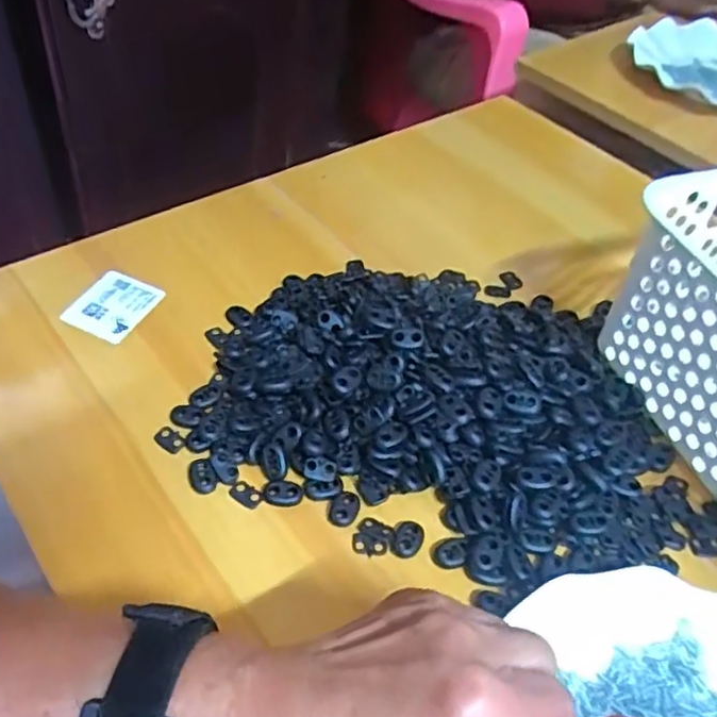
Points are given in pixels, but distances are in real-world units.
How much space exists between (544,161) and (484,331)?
321mm

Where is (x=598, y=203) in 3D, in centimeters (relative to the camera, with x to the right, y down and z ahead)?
(23.4, -15.1, 71.8)

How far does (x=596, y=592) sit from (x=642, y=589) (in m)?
0.024

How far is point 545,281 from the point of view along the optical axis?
53.5 cm

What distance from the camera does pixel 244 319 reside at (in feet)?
1.493

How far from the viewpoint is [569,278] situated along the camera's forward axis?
538mm

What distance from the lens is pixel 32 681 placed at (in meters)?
0.206

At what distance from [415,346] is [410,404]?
0.137 feet

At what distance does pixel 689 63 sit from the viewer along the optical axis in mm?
798

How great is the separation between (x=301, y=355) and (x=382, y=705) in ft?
0.790

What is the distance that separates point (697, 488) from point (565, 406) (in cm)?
8.8

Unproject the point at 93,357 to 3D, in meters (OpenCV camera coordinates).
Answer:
(-0.174, 0.000, 0.422)

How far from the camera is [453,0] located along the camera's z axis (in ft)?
3.027

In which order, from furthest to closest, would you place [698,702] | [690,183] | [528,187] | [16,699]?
[528,187] → [690,183] → [698,702] → [16,699]

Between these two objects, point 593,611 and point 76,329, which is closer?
point 593,611

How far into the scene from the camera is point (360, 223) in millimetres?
655

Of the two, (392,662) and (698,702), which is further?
(698,702)

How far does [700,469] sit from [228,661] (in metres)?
0.309

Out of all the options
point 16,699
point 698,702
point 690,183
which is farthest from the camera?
point 690,183

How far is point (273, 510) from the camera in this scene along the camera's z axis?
36.5 cm

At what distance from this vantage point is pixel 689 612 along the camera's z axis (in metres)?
0.341

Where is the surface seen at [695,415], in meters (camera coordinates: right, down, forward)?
(0.189, 0.034, 0.407)

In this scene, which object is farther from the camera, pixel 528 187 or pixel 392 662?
pixel 528 187
